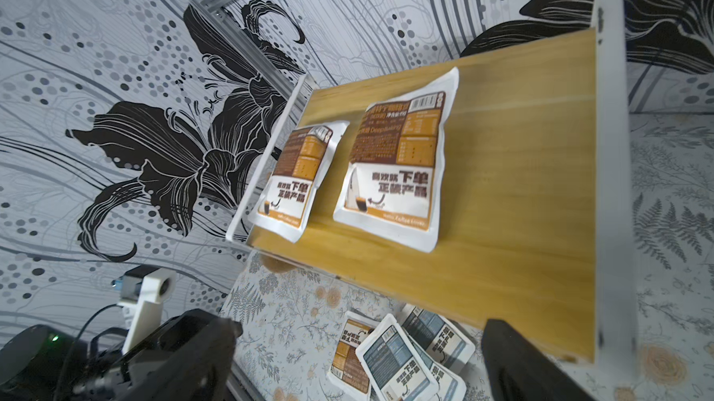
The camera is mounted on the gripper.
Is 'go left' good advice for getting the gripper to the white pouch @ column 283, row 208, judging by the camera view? Yes.
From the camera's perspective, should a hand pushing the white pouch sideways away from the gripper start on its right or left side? Right.
